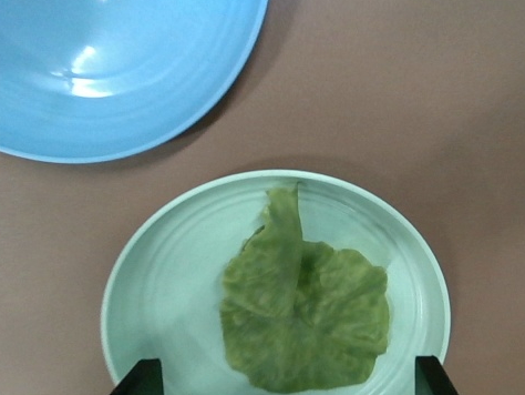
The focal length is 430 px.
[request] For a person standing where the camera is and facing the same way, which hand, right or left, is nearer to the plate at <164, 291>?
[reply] Left
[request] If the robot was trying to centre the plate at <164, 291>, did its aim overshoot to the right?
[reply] Yes
